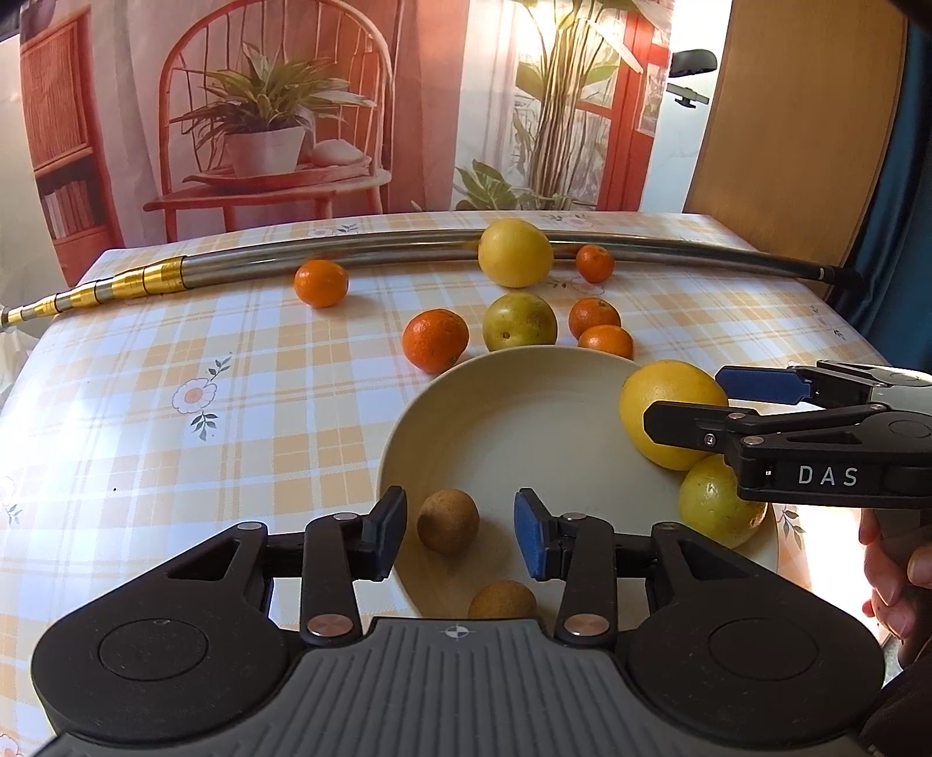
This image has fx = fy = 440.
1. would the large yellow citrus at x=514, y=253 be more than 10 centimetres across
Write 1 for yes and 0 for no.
0
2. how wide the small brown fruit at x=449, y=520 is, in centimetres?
2.5 centimetres
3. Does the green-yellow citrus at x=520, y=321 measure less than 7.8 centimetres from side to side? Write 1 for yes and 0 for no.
1
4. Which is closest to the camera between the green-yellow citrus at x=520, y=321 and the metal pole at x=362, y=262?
the green-yellow citrus
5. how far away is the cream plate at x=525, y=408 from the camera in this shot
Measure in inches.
9.5 inches
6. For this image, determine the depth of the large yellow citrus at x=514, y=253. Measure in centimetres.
31.6 centimetres
